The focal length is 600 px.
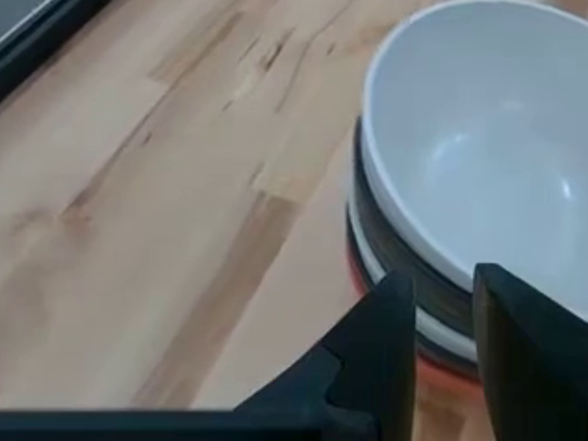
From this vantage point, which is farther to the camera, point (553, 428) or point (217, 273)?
point (217, 273)

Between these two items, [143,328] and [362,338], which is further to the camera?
[143,328]

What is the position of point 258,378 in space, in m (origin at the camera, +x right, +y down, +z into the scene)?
(-0.017, 0.082, 0.323)

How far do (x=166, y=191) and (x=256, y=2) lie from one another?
0.193 meters

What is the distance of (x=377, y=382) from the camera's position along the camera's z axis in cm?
6.4

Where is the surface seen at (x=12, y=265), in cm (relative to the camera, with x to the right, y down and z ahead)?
(-15.7, 2.5, 36.9)

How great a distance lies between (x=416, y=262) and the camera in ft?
0.641

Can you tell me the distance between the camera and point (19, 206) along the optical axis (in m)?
0.391

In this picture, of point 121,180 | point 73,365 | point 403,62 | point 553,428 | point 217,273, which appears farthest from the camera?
point 121,180

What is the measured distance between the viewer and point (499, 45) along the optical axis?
247mm

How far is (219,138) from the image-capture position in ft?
1.356

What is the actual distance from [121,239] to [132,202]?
2.7 centimetres

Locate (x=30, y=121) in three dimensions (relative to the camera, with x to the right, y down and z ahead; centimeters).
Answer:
(-17.4, -6.7, 42.9)

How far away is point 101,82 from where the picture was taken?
0.446m

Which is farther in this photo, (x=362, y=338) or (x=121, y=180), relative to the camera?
(x=121, y=180)

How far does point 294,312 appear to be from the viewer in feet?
1.121

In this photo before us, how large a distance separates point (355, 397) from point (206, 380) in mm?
276

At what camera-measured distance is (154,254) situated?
0.367 metres

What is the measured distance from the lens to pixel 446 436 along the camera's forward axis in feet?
0.982

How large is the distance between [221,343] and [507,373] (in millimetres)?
265

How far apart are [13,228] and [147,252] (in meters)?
0.082

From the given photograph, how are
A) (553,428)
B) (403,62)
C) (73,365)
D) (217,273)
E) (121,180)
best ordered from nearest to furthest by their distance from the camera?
(553,428), (403,62), (73,365), (217,273), (121,180)

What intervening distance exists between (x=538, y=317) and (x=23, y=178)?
0.383m
